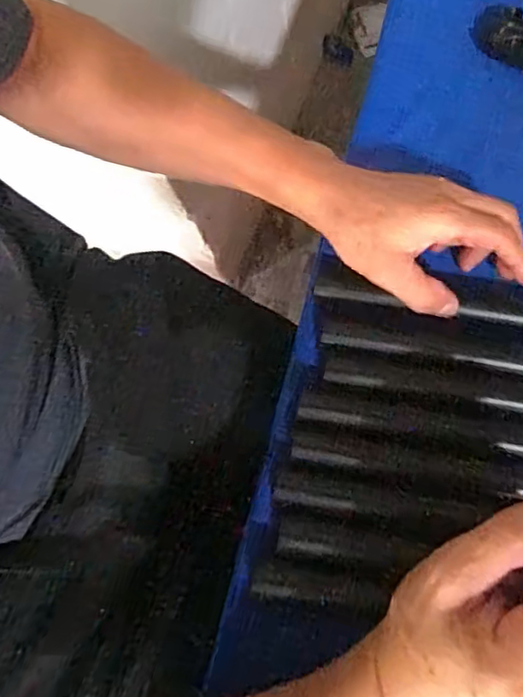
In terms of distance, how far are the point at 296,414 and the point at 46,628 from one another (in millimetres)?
233

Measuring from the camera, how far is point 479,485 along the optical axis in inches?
14.12

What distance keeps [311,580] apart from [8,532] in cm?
20.3

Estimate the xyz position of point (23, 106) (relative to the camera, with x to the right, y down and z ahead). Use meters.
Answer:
(-0.149, -0.159, 0.390)

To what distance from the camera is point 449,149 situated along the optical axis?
1.467 ft

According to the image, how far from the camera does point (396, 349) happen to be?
1.284 feet

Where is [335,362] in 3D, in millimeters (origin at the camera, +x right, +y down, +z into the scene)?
(52, 6, 397)

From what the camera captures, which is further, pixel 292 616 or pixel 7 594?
pixel 7 594

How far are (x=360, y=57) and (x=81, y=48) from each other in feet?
3.652

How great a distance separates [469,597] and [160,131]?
31.5 centimetres

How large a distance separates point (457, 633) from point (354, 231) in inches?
8.57

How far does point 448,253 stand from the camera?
16.12 inches

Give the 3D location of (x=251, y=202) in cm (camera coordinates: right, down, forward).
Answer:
(-1.3, -30.1, 116.8)

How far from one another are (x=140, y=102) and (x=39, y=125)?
7.3cm

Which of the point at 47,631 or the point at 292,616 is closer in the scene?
the point at 292,616

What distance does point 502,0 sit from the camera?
45.4 cm

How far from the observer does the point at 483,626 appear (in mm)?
251

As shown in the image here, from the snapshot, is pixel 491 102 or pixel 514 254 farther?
pixel 491 102

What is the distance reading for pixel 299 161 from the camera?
0.373 meters

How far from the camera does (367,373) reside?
391 mm

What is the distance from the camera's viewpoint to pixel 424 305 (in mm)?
370
